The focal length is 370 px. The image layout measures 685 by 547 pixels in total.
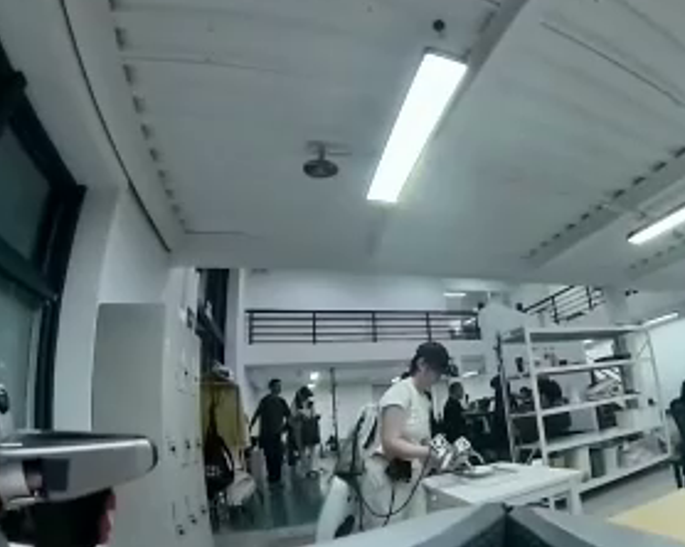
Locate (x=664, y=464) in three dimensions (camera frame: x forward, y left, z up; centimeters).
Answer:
(282.6, -353.3, -227.4)

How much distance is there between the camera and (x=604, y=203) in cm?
269.5

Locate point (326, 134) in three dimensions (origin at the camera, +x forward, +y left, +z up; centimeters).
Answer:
(240.5, 13.1, 85.7)

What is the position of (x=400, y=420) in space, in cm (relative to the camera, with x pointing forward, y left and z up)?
(177.3, -24.9, -72.1)

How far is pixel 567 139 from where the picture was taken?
2.160 m

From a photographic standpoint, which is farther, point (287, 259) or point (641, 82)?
point (287, 259)

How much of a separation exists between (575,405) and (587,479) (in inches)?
31.23

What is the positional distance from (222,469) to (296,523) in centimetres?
78.6

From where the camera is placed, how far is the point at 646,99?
1679 mm

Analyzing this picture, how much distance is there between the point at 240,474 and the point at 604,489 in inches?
146.55

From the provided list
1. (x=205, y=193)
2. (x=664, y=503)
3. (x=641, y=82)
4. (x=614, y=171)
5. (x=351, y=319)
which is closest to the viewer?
(x=664, y=503)

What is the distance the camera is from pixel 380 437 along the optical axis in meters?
1.782

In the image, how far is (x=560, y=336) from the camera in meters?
3.420

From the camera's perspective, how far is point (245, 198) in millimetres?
3115

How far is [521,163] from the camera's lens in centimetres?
247.6

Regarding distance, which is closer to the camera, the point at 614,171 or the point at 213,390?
the point at 614,171

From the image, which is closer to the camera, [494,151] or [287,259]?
[494,151]

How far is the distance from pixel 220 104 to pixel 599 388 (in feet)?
13.731

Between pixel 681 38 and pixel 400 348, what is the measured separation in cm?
544.8

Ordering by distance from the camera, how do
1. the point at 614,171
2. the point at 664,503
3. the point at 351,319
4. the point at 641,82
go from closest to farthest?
the point at 664,503
the point at 641,82
the point at 614,171
the point at 351,319

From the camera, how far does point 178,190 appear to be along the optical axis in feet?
9.911

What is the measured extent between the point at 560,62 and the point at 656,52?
553mm

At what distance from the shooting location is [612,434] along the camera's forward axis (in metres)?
2.886
